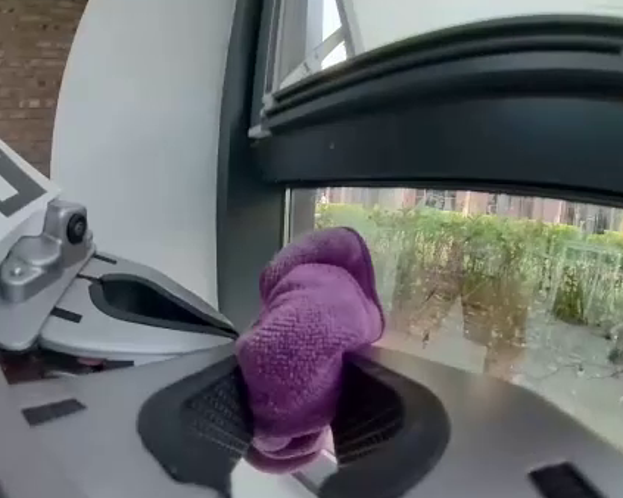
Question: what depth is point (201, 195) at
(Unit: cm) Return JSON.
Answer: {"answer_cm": 32.6}

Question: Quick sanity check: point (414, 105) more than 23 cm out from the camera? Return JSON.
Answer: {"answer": false}

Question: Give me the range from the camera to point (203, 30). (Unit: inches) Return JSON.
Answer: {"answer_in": 9.5}

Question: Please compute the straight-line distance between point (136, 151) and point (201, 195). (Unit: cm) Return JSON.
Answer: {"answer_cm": 11.8}

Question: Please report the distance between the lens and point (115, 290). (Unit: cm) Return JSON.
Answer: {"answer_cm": 10.6}

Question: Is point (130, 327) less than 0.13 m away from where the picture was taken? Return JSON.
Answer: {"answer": true}

